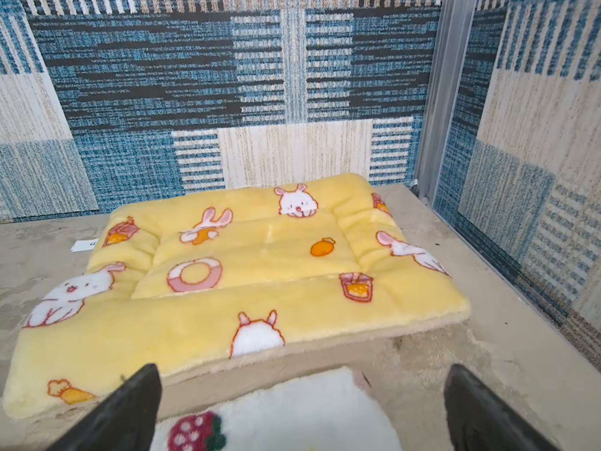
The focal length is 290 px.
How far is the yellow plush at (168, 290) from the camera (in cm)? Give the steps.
Real span ≈ 34.8 cm
Edge pixels: (26, 322), (404, 238)
Apparent span = √((404 - 26)² + (322 - 238)²) = 387 px
Distance = focal length · real span / apparent span = 290 · 34.8 / 387 = 26.1 cm
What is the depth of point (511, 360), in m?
0.238
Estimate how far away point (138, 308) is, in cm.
23.9
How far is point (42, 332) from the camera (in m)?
0.213
